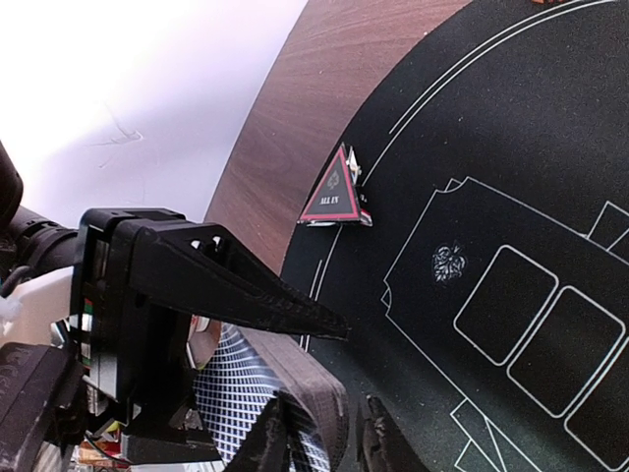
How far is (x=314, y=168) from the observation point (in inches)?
10.78

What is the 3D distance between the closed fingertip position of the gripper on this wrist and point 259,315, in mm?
38

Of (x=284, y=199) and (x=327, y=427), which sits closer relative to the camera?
(x=327, y=427)

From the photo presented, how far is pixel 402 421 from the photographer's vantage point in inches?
5.88

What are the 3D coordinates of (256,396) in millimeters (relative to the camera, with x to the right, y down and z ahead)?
(-19, 49, 91)

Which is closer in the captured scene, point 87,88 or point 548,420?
point 548,420

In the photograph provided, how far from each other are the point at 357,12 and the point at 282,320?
12.53 inches

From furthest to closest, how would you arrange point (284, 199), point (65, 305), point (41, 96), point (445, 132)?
point (41, 96) → point (284, 199) → point (445, 132) → point (65, 305)

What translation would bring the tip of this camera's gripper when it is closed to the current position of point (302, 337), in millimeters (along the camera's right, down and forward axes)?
(-14, 20, 138)

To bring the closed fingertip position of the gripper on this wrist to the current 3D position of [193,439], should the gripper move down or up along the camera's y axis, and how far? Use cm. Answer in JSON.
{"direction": "down", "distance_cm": 2.7}

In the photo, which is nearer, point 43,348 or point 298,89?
point 43,348

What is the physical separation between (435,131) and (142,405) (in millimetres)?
209

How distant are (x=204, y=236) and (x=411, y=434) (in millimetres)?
136

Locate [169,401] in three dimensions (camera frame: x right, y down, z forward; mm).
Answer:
(-68, 77, 128)

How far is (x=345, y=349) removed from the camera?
19.4cm

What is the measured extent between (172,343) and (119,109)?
41.3 centimetres

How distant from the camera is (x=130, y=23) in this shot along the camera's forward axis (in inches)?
13.83

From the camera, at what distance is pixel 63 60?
0.328m

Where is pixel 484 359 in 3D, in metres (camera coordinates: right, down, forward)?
(0.073, 0.056, 0.128)

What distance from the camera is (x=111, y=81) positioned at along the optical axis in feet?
1.245

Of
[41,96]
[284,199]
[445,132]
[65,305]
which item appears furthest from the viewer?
[41,96]

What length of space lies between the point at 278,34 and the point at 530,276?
46.9 centimetres

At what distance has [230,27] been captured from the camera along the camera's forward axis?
411mm

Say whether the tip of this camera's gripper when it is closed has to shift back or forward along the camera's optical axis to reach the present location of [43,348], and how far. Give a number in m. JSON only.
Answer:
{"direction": "back", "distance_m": 0.027}

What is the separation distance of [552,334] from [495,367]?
0.095 feet

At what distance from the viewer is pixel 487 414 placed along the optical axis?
0.118 metres

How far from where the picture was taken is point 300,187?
284 mm
